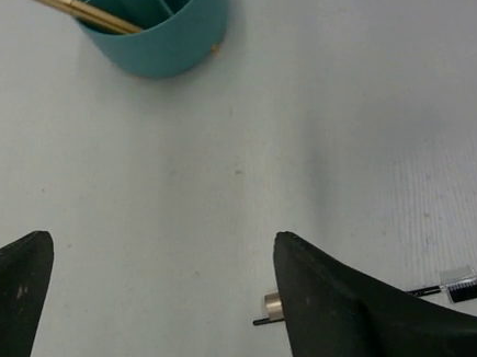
(1) How far is the teal container at pixel (x=181, y=18) beyond where the jaws currently end, along the gripper axis? I need it in centimeters. Use a full sentence.
Solution: The remaining forward travel before the fingers are even with the teal container at pixel (x=181, y=18) is 26.3 cm.
(2) Give the lateral move that would center the gripper on the teal container at pixel (x=181, y=18). I need it in centimeters. Use a full sentence.
Solution: The sideways correction needed to align the end effector with the teal container at pixel (x=181, y=18) is 0.9 cm right.
